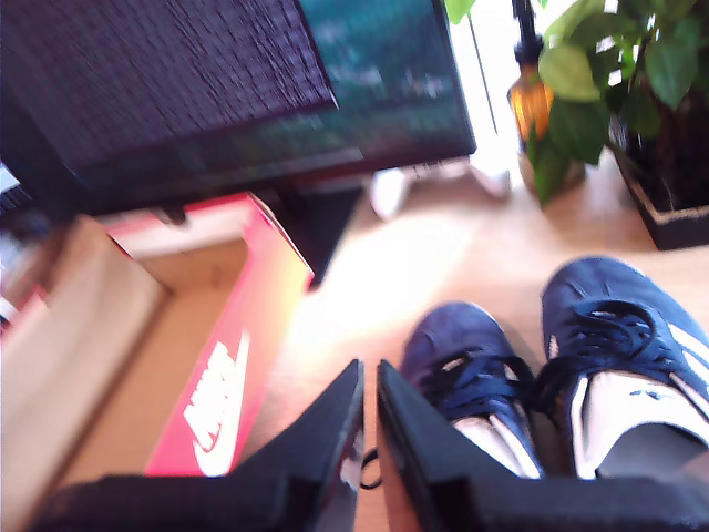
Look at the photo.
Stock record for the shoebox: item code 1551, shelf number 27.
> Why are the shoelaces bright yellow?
They aren't; the laces are dark.
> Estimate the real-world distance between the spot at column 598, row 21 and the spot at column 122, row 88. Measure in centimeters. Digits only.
40.7
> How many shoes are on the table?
There are two shoes on the table.
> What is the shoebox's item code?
The shoebox's item code is 1551.
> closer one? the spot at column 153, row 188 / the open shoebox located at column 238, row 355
open shoebox located at column 238, row 355
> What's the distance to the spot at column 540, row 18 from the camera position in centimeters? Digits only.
44.0
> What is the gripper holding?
Nothing; it's empty.
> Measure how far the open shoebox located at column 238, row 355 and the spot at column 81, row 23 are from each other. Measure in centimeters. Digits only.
32.3
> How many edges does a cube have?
Twelve edges.
